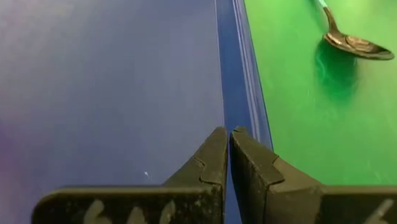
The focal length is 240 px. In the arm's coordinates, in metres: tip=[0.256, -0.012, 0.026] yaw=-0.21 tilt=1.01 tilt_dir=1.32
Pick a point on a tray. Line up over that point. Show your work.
Tray: pixel (97, 72)
Going straight down, the gripper lands at: (219, 168)
Offset right in the image ≈ -0.089 m
Offset up in the image ≈ 0.067 m
Image right, in the arm's axes = (cos(yaw), sin(yaw)) = (cos(-0.21), sin(-0.21)) = (0.978, -0.208)
Image up, in the arm's axes = (-sin(yaw), cos(yaw)) = (0.208, 0.978)
Move = offset right * image right + offset up * image up = -0.089 * (0.978, -0.208) + 0.067 * (0.208, 0.978) = (-0.073, 0.084) m
Goal = tip + move = (0.256, -0.012) + (-0.073, 0.084) = (0.183, 0.072) m
Distance to move = sqrt((-0.073)^2 + 0.084^2) = 0.111 m
Lined up before the move (within 0.02 m)? 0.111 >= 0.02, so no
